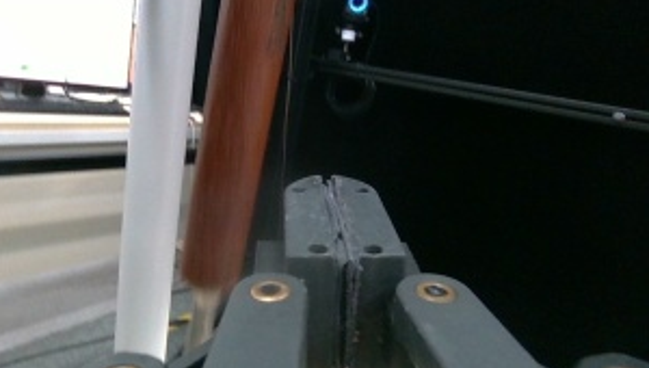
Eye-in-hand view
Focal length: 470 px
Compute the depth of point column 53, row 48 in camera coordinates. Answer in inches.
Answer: Point column 53, row 48 sits about 57.2 in away.
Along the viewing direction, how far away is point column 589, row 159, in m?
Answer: It's roughly 1.090 m from the lens.
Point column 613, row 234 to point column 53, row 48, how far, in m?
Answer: Approximately 1.653 m.
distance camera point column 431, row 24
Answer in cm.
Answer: It's 128.9 cm away.
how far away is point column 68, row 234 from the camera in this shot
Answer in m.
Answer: 1.436 m or so.
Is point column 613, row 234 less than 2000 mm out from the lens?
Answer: yes
